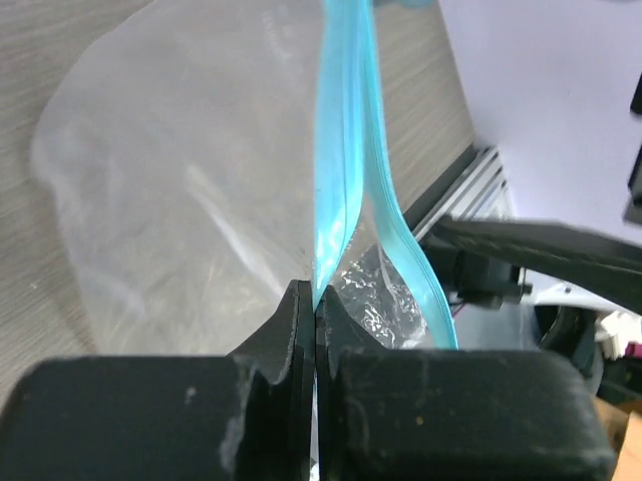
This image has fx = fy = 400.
how much further back is point (451,270) compared to point (37,260)
A. 24.1cm B. 16.8cm C. 8.2cm D. 11.7cm
A. 24.1cm
how much further back is point (615,64) compared to point (66,325)
A. 106.1cm B. 12.6cm C. 25.6cm D. 52.1cm
C. 25.6cm
how much further back is point (167,34) compared to point (294,303)
A. 4.4cm B. 19.7cm C. 9.3cm D. 2.1cm
B. 19.7cm
Please report the distance between the lens and point (221,262).
A. 63.7cm B. 35.7cm
B. 35.7cm
